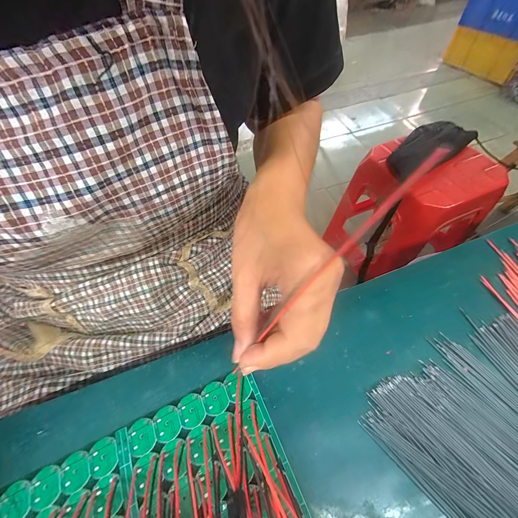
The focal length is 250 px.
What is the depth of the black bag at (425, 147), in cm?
65.8
